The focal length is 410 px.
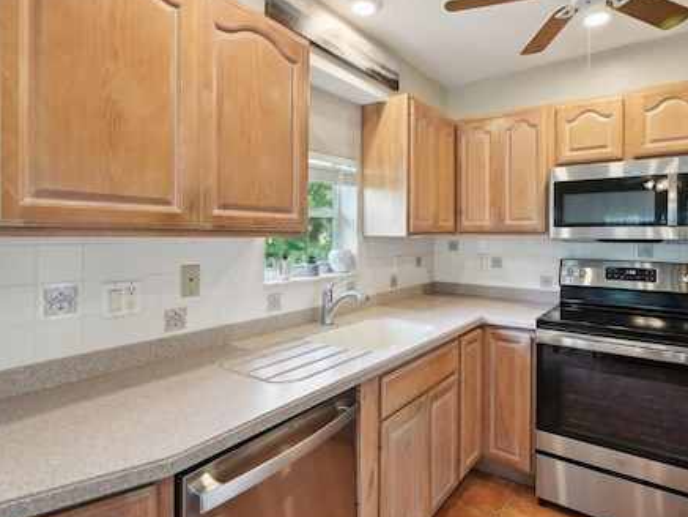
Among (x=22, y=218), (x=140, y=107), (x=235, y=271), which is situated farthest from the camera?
(x=235, y=271)

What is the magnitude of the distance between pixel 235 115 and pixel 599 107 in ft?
6.29

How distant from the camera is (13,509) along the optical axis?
0.79 meters

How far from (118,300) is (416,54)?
84.1 inches

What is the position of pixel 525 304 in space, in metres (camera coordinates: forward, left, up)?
(2.54, -1.18, -0.30)

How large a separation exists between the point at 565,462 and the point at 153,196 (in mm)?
2125

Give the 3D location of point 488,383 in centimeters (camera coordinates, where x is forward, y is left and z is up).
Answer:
(219, -80, -68)

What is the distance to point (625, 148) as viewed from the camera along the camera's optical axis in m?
1.99

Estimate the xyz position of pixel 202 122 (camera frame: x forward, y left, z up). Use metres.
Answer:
(1.26, 0.41, 0.41)

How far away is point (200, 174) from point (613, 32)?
2316 millimetres

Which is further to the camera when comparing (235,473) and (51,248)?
(51,248)

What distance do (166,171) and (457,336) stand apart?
1469mm

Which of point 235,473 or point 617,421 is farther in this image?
point 617,421

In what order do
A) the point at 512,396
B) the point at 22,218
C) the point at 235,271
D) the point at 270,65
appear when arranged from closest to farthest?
the point at 22,218, the point at 270,65, the point at 235,271, the point at 512,396

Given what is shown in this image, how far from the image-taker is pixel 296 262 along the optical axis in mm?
2214

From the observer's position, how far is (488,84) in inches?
111

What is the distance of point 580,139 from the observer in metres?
2.13

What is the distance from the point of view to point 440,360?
186cm

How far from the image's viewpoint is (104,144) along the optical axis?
1081 millimetres

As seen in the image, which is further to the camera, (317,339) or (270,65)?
(317,339)

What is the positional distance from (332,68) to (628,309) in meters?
2.08

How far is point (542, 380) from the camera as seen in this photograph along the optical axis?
6.50 feet

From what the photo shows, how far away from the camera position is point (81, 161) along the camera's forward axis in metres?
1.04
